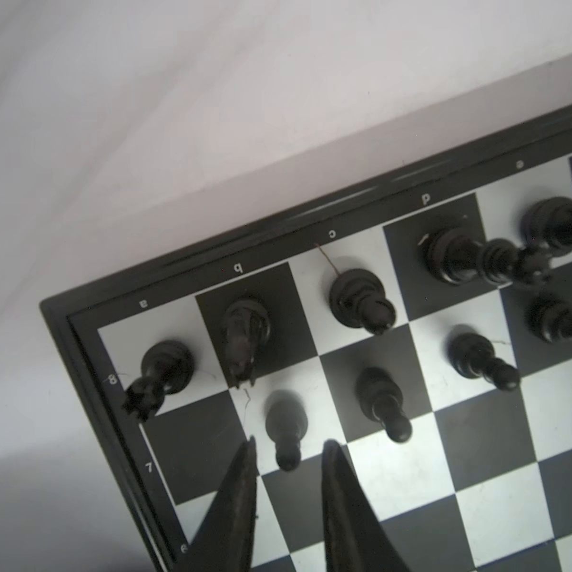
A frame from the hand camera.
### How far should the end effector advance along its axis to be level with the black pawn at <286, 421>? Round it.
The black pawn at <286, 421> is 2 centimeters ahead.

